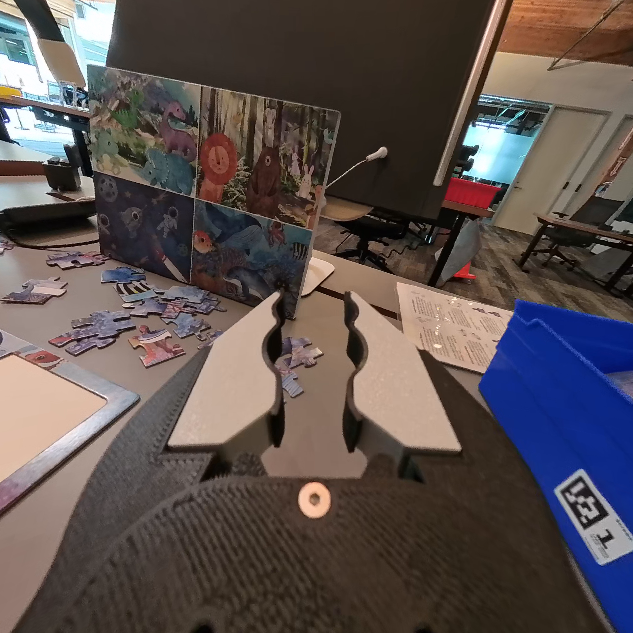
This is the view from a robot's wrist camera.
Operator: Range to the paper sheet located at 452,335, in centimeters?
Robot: 37.0 centimeters
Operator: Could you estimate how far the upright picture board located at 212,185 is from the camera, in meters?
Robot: 0.306 meters
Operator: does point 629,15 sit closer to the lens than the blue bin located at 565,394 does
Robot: Nope
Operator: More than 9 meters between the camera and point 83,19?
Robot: Nope
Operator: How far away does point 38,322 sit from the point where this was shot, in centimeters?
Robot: 25.3 centimeters
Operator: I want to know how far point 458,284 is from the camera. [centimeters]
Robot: 263.3 centimeters
